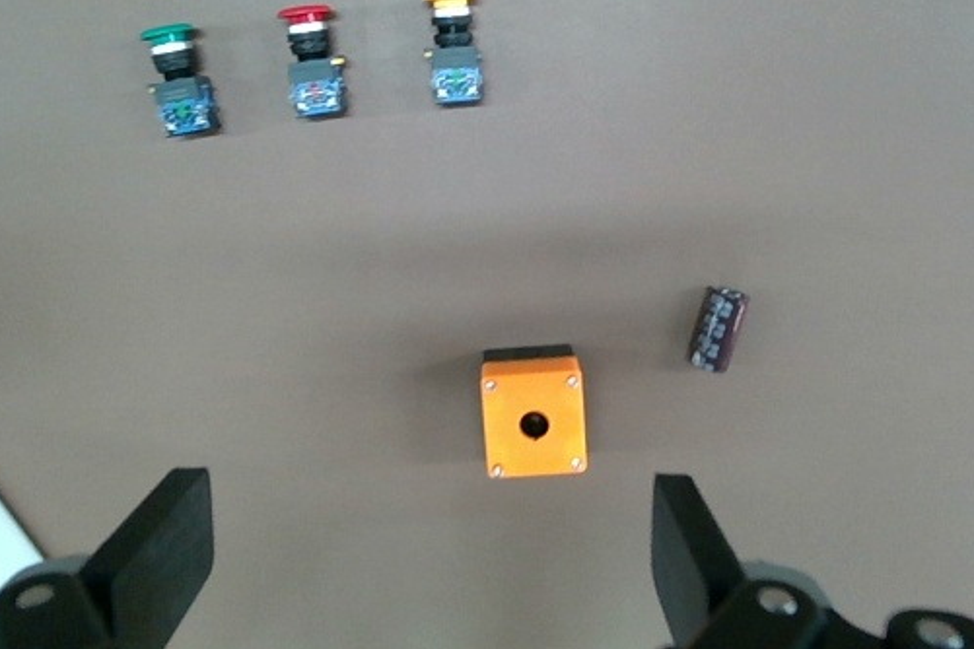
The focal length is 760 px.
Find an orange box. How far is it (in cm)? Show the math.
Position in the image: (529, 385)
Edge pixels: (529, 349), (537, 475)
Span in the image = √((537 − 529)² + (475 − 349)²) = 126 px
Actual span ≈ 9.2 cm
Depth = focal length × actual span ÷ span in the image = 760 × 9.2 ÷ 126 = 55.5 cm
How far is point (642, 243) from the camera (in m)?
0.586
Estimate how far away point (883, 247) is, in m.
0.585
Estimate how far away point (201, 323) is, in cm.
60.0
